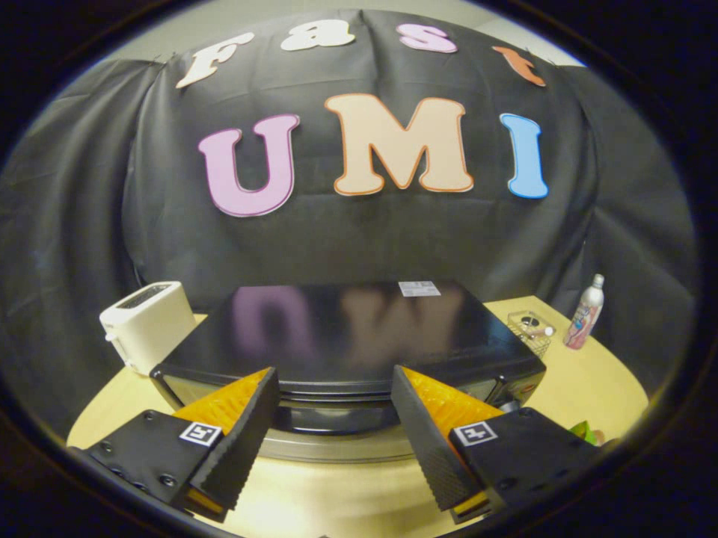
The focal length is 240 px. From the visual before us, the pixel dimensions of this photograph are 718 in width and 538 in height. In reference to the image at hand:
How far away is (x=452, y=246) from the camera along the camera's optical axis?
60.4cm

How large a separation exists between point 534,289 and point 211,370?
33.70 inches

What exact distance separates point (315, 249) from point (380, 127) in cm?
38.5

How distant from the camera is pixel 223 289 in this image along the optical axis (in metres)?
0.627

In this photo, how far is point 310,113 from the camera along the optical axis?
1.566 ft

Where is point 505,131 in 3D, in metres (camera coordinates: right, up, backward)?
(0.416, 0.447, -0.485)

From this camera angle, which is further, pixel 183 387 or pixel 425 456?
pixel 183 387

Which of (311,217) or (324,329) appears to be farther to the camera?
(311,217)

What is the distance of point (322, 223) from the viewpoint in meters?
0.582

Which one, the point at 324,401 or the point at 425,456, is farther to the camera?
the point at 324,401

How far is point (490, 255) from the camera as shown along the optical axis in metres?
0.614

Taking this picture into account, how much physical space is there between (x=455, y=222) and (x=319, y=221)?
1.122 ft

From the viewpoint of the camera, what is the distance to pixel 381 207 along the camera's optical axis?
22.40 inches

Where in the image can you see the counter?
[590, 380]

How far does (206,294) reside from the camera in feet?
2.062

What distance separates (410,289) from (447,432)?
0.232m

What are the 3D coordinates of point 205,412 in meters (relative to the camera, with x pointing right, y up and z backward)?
(-0.066, -0.072, -0.073)

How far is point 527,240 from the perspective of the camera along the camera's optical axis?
59.8 centimetres
